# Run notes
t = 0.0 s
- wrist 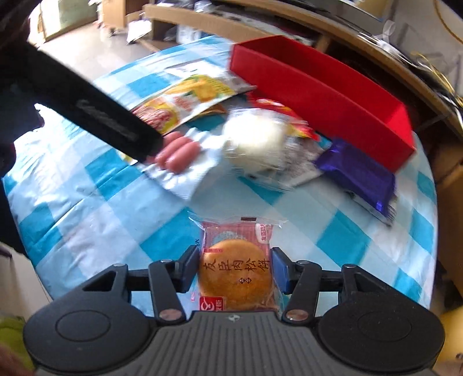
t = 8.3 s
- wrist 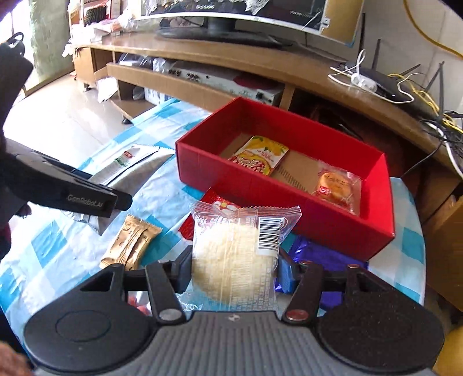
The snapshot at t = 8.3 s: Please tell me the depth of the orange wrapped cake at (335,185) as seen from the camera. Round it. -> 30cm
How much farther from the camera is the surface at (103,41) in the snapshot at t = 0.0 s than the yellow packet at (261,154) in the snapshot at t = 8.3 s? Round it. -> 65cm
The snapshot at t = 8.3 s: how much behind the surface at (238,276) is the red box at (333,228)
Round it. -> 11cm
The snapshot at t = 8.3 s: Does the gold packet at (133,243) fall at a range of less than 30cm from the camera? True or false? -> True
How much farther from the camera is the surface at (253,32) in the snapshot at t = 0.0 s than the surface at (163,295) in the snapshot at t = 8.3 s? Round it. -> 32cm
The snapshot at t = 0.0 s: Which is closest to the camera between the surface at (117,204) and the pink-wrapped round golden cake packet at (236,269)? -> The pink-wrapped round golden cake packet at (236,269)
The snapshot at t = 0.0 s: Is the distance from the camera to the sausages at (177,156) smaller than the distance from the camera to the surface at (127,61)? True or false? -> True
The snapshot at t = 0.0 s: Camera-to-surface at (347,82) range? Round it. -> 33cm
